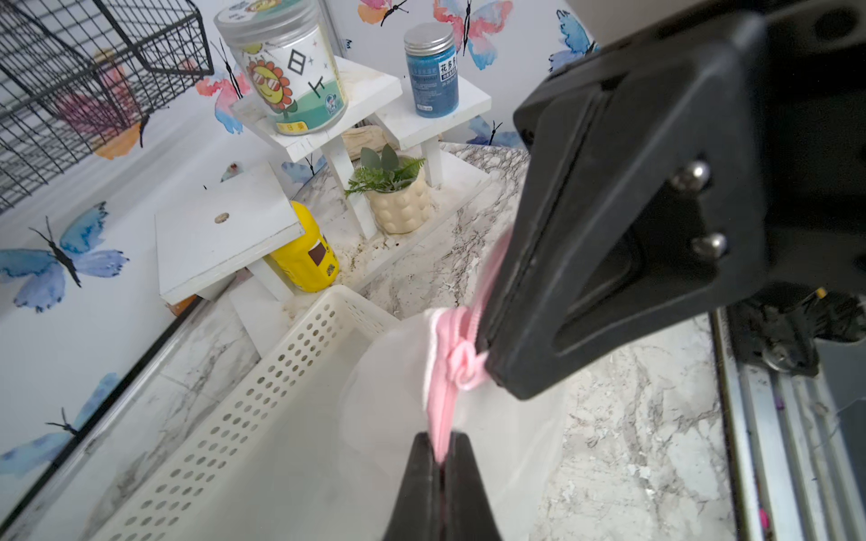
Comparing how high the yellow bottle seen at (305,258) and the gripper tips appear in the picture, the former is higher.
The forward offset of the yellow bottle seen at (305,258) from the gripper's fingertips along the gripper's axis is 313 millimetres.
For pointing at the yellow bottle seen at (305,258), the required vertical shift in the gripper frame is down.
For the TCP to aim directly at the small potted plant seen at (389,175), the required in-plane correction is 68 millimetres to the left and 12 millimetres up.
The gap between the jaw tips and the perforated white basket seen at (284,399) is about 350 millimetres.
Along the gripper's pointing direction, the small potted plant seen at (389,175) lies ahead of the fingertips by 386 millimetres.
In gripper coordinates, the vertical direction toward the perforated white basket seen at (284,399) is down.
